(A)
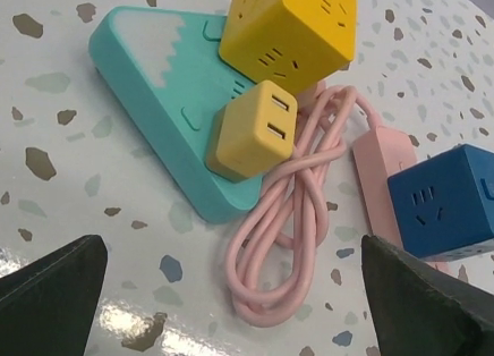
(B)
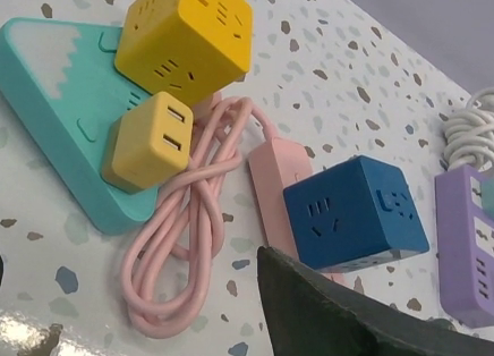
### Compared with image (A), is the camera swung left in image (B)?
no

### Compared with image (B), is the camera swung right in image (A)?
no

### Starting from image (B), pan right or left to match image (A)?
left

